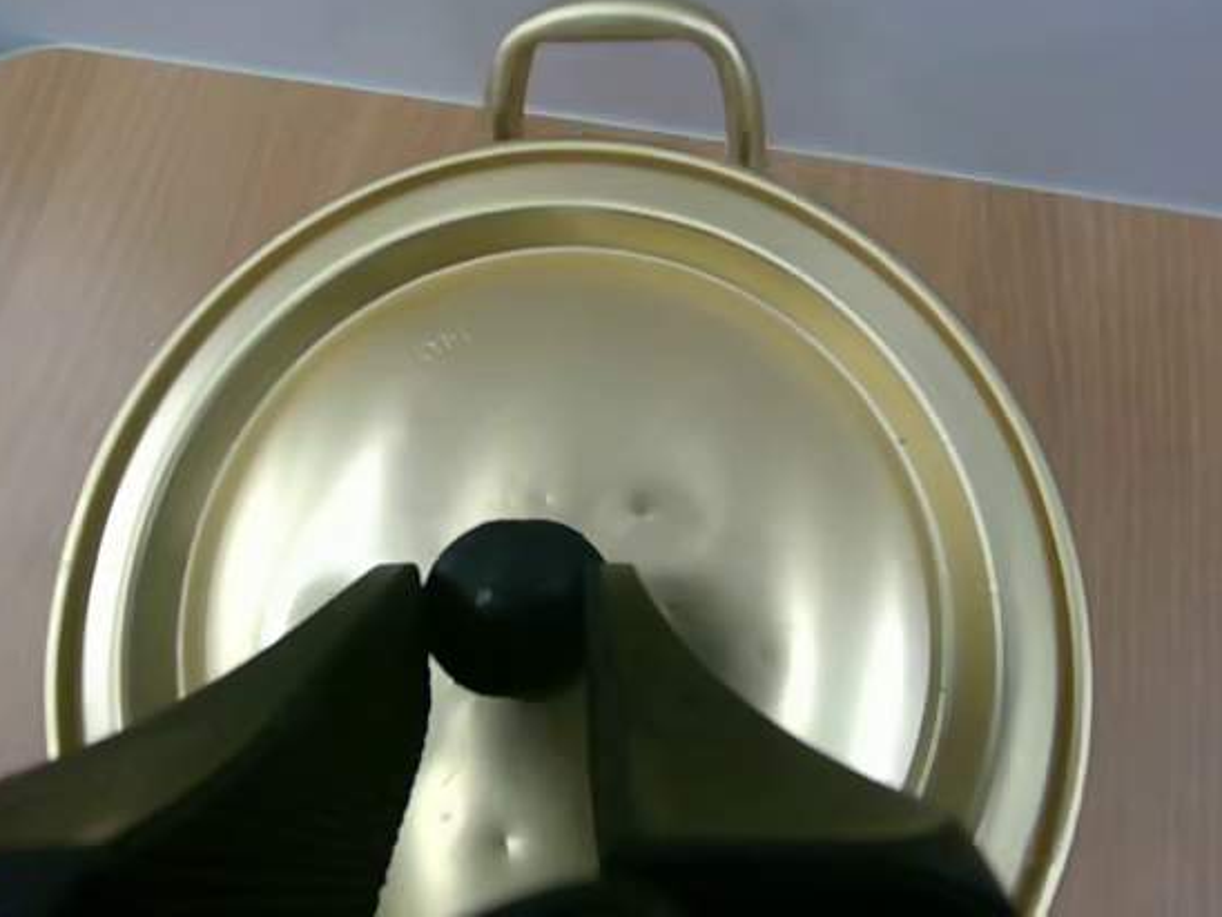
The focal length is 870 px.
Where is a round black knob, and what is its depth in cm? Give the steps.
Pixel: (511, 603)
Opposite edges: (492, 694), (521, 520)
Size in pixels = sqrt((521 - 492)^2 + (694 - 520)^2) = 176 px
Actual size ≈ 2.5 cm
Depth = focal length * actual size / size in pixels = 870 * 2.5 / 176 = 12.4 cm
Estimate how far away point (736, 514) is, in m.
0.145
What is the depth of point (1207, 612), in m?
0.201
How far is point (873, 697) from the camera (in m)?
0.138
